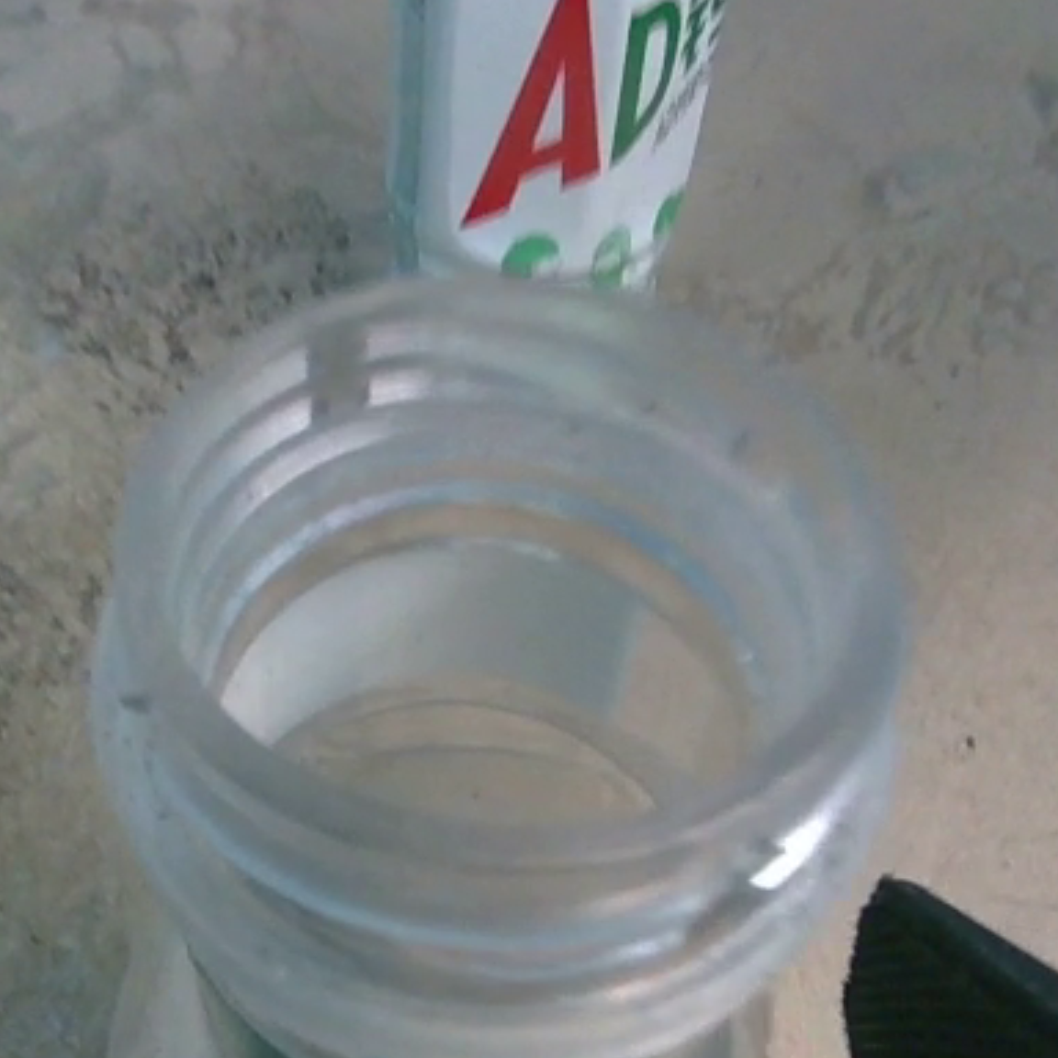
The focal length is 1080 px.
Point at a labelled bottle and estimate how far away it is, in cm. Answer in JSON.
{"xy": [557, 26], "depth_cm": 18.4}
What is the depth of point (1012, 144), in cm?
36.1
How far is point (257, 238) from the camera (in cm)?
32.9
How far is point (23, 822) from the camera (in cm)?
21.1
